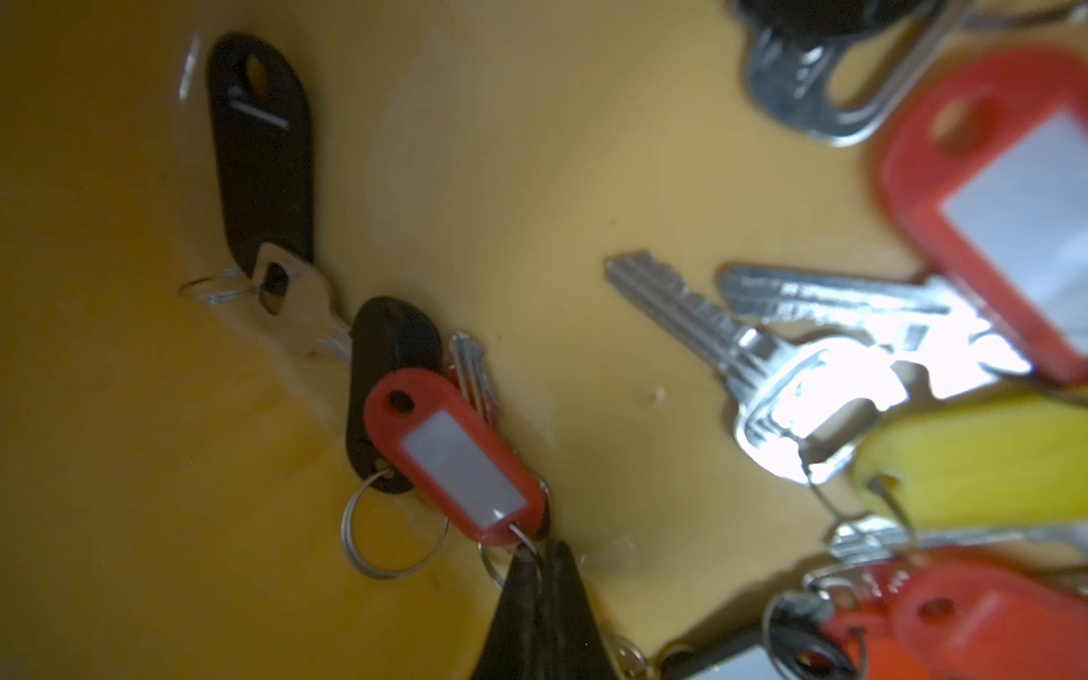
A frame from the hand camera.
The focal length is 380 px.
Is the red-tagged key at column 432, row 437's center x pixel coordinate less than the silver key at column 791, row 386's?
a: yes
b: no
a

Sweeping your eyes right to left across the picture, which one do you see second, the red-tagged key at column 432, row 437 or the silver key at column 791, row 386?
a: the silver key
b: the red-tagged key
b

